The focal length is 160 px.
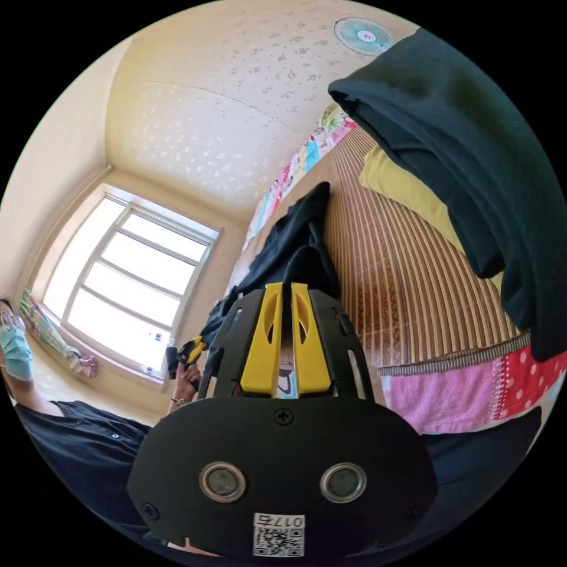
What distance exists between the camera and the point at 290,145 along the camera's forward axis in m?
1.21

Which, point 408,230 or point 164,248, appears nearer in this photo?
point 408,230

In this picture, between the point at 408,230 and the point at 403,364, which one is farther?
the point at 408,230

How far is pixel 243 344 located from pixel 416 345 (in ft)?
0.57

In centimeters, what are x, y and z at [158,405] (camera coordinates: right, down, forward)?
(-123.3, 114.8, 111.8)

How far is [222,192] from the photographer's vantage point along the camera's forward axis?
180.5 centimetres

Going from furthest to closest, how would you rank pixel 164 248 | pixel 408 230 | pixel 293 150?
pixel 164 248
pixel 293 150
pixel 408 230

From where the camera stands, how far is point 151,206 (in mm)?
1668

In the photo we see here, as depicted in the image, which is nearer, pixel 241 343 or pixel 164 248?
pixel 241 343

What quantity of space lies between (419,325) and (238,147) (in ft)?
6.39

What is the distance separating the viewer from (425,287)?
148 millimetres

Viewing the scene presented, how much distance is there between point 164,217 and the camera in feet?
5.98

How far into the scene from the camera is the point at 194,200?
192.2 centimetres

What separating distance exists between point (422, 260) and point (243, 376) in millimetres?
227

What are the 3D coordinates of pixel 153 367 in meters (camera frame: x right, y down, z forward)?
(-1.353, 0.808, 1.303)

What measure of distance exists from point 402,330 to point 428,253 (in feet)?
0.34

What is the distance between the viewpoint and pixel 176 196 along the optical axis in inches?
71.24

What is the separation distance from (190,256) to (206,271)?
0.44m

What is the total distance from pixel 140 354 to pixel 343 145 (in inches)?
90.68

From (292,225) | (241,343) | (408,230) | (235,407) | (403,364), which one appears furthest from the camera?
(292,225)

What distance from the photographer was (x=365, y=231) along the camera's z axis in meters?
0.28

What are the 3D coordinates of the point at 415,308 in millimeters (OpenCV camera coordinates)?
(151, 21, 151)

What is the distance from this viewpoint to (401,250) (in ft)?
0.64
